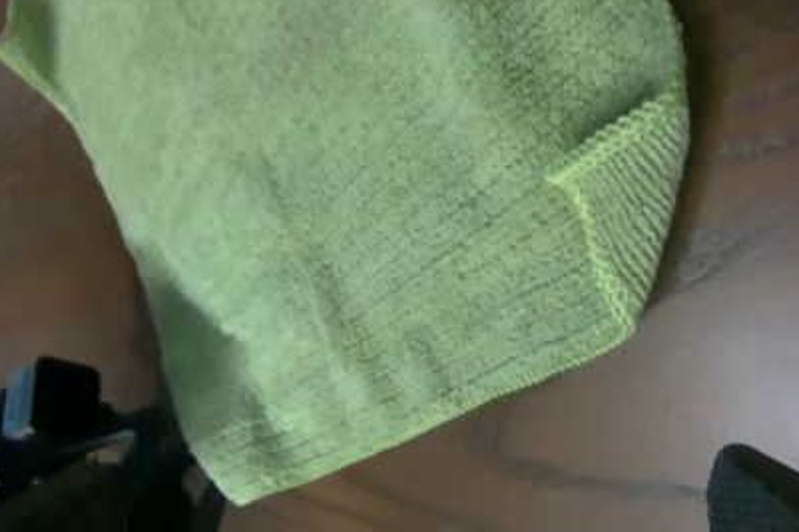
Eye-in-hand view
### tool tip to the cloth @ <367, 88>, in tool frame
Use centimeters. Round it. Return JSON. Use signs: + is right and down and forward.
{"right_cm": -1, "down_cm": -4, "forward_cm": 12}

